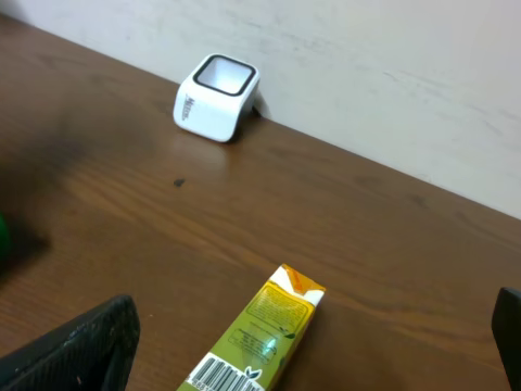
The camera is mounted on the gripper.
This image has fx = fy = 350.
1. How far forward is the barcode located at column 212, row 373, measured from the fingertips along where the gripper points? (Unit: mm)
55
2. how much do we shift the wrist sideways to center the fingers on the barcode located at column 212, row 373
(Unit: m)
0.051 left
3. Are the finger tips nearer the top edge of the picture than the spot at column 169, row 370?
yes
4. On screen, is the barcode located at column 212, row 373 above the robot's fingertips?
no
